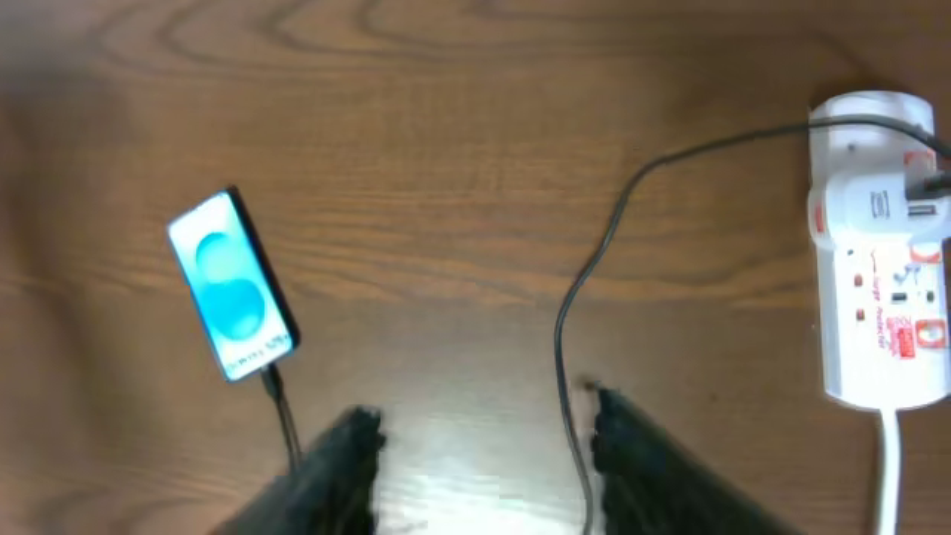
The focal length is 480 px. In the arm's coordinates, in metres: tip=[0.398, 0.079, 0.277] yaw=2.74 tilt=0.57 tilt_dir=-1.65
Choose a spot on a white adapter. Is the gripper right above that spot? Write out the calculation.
White adapter: pixel (880, 231)
Going straight down, the gripper lands at: (545, 351)
Error right in the picture ≈ 0.196 m
Error up in the picture ≈ 0.076 m
Picture right, in the arm's axes = (cos(yaw), sin(yaw)) = (cos(2.74), sin(2.74)) = (-0.920, 0.391)
Picture up, in the arm's axes = (-sin(yaw), cos(yaw)) = (-0.391, -0.920)
Move = error right × picture right + error up × picture up = 0.196 × (-0.920, 0.391) + 0.076 × (-0.391, -0.920) = (-0.210, 0.007) m
New position = tip + move = (0.398, 0.079) + (-0.210, 0.007) = (0.188, 0.086) m
Length of the move = √((-0.210)² + 0.007²) = 0.210 m
Lined up (within 0.02 m)? 0.210 ≥ 0.02, so no
